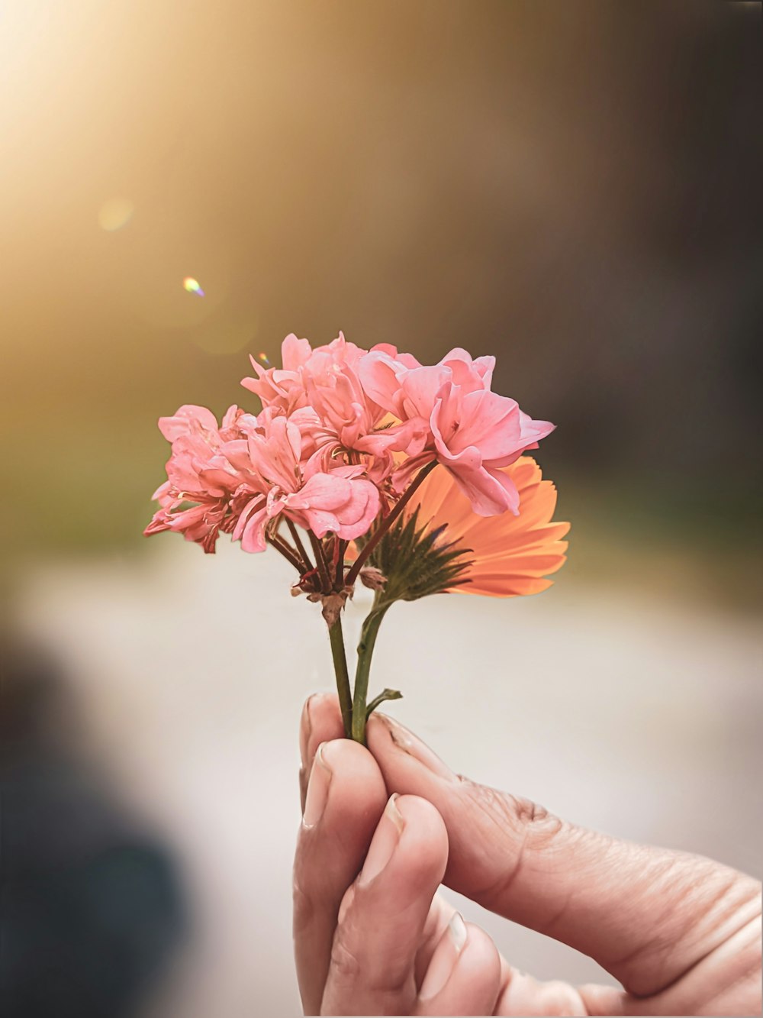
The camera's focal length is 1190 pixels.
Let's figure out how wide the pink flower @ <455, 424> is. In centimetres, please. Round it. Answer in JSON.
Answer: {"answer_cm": 4}
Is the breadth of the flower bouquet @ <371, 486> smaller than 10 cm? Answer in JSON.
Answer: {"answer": true}
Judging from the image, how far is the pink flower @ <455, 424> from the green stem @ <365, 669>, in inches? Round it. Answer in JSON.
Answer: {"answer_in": 2}
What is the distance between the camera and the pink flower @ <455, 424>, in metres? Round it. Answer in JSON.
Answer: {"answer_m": 0.21}
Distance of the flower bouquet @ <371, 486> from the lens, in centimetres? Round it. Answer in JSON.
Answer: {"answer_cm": 21}
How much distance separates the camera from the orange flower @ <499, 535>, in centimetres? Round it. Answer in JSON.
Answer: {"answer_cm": 24}
